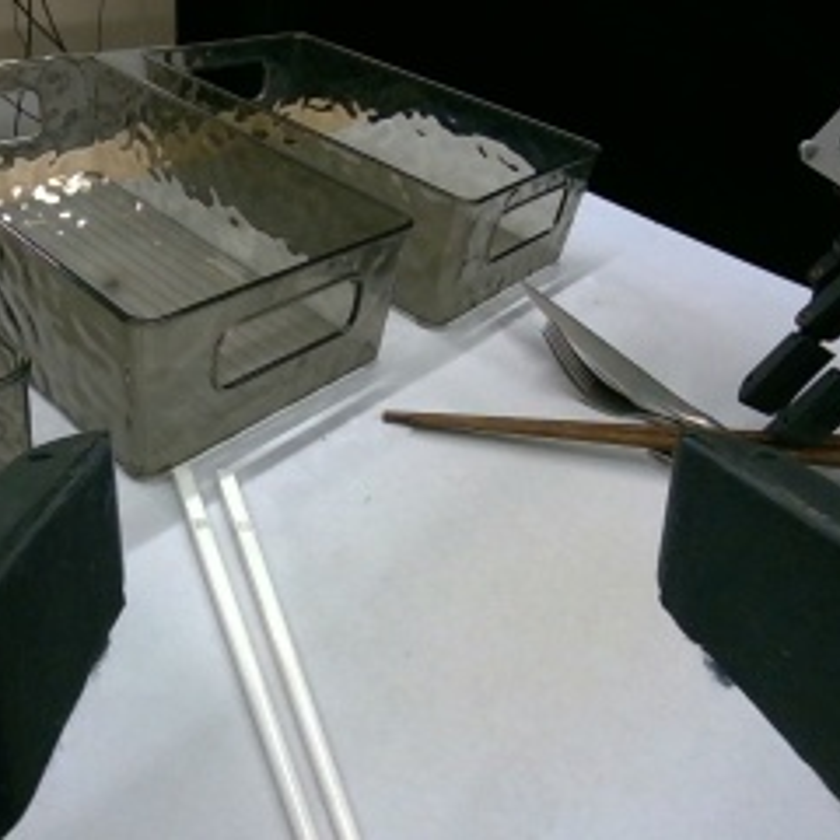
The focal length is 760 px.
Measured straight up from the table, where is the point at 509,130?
6.4cm
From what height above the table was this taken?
22.1cm
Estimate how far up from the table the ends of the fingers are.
14.6cm
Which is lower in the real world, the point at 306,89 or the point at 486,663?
the point at 486,663
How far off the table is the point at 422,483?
0.0cm
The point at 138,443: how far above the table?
2.0cm
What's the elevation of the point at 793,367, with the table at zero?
4.5cm
